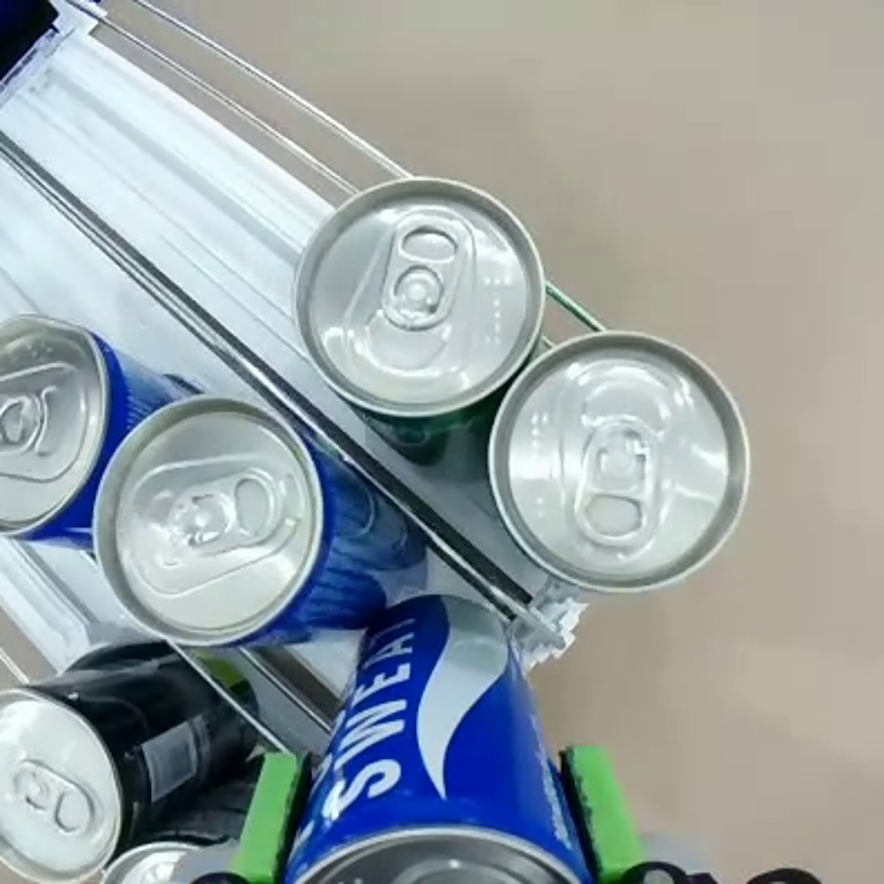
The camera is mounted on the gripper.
If the picture were mirrored top-to-bottom, would the green can seen at (x=419, y=292) then sit nearer the bottom edge than the black can seen at (x=76, y=760)?
Yes.
From the camera's spot, on which side of the green can seen at (x=419, y=292) should I tell someone to look for the black can seen at (x=76, y=760), left or right?
Left.
If a horizontal line sweeps down the photo from its top edge, which would it touch first, the black can seen at (x=76, y=760) or the blue beverage can seen at (x=43, y=404)?
The blue beverage can.
Imagine showing someone this image flipped left-to-right; which object would they see farther right, the blue beverage can seen at (x=43, y=404) or the green can seen at (x=419, y=292)?
The blue beverage can.
